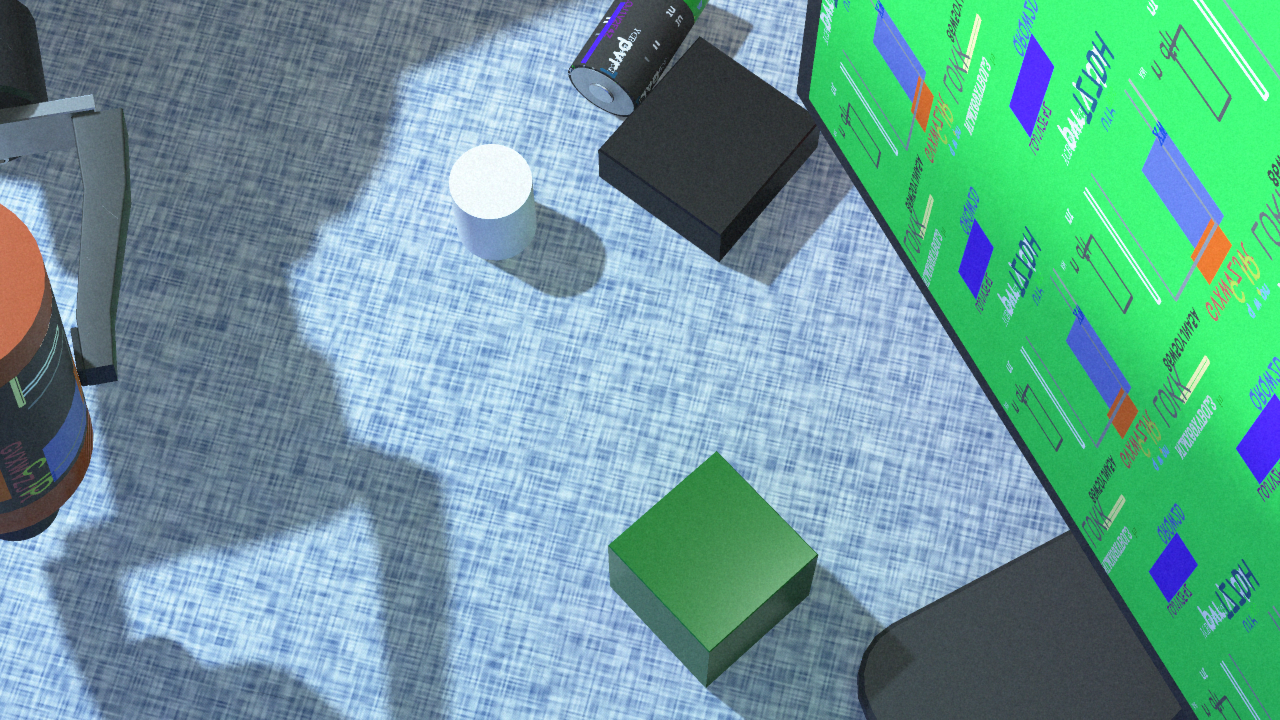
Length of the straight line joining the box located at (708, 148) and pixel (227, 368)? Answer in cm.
21.0 cm
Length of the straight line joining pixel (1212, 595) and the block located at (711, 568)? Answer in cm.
19.4 cm
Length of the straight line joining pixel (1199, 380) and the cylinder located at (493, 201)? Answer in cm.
34.2 cm
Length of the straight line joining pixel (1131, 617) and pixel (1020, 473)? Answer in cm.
12.1 cm
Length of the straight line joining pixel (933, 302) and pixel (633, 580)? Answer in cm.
14.8 cm
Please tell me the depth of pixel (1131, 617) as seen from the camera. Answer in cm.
79.6 cm
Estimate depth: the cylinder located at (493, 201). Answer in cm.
90.7 cm
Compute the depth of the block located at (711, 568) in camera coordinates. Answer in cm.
83.8 cm
